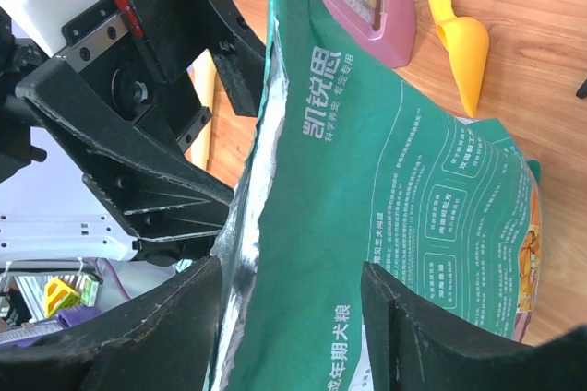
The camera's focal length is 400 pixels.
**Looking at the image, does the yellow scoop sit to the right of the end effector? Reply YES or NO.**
YES

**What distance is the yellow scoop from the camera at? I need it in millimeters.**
It's 412 millimetres away.

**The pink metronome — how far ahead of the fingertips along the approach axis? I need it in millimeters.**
Estimated 402 millimetres.

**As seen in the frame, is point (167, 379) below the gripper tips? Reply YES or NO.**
YES.

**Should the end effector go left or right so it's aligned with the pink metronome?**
right

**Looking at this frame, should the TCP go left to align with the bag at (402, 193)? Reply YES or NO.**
NO

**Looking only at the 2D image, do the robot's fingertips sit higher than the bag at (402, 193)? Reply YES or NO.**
NO.

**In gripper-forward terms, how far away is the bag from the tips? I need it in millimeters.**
Still 54 millimetres.

